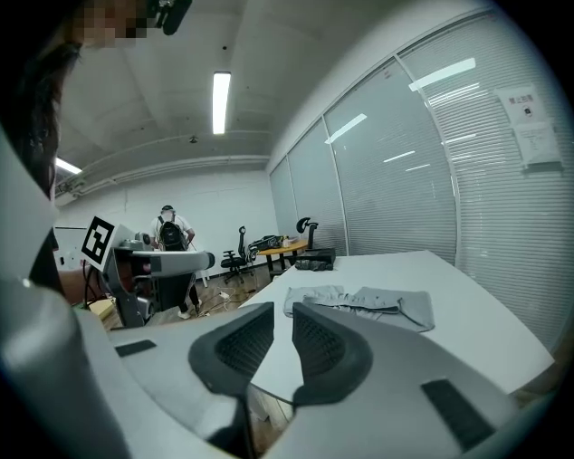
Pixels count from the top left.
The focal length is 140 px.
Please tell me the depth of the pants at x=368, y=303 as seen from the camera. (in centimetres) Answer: 40.4 centimetres.
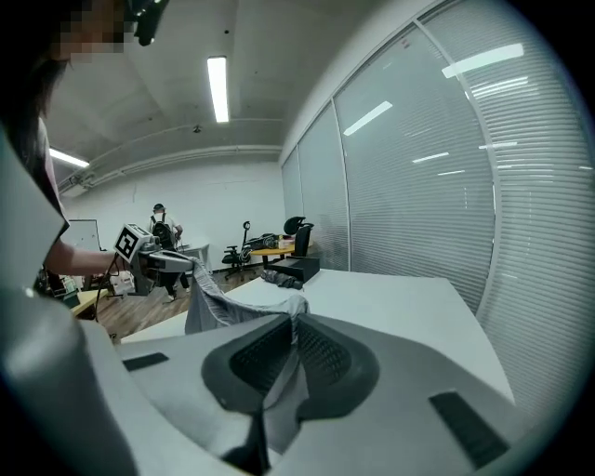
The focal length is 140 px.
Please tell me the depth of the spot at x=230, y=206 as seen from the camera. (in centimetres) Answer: 286.9 centimetres.
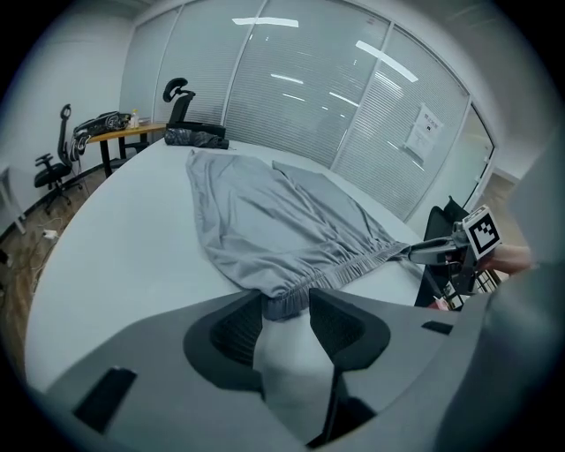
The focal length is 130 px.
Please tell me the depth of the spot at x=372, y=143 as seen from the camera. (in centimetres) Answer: 90.8 centimetres.
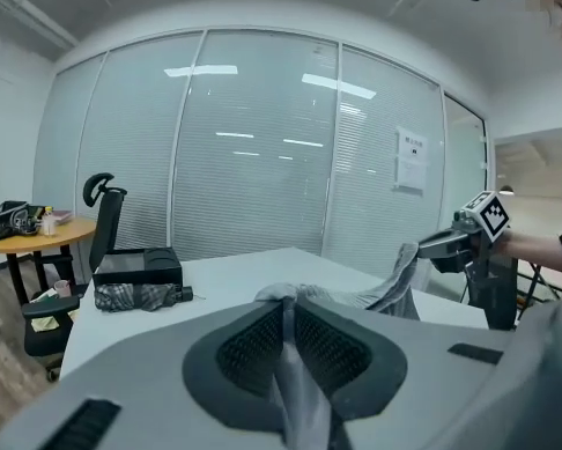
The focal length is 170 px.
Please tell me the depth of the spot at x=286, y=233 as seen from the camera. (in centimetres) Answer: 116.2 centimetres.
